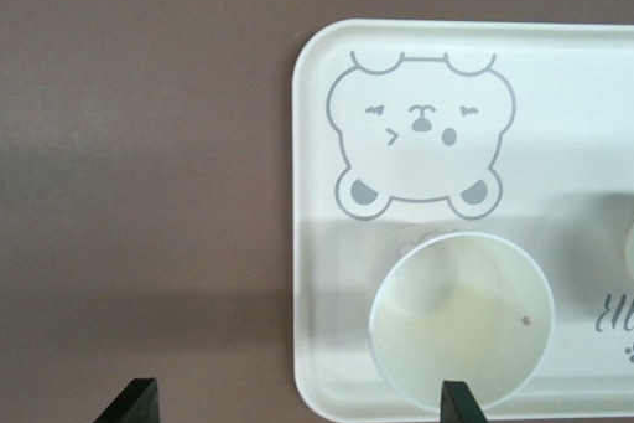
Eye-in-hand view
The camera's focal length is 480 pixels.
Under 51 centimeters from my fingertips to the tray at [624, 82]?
yep

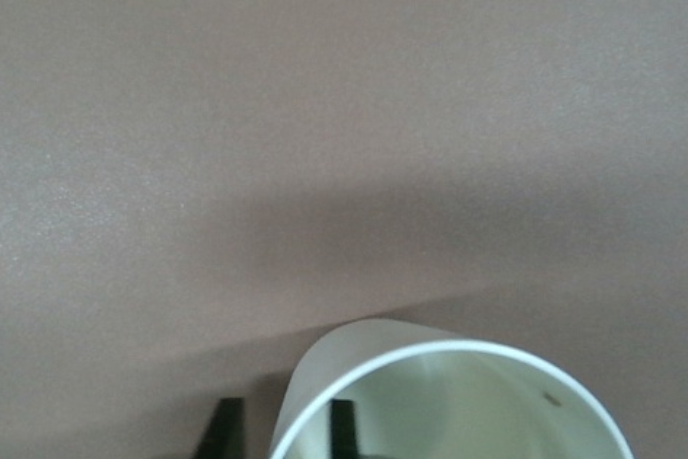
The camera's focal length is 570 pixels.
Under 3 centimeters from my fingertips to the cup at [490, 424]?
nope

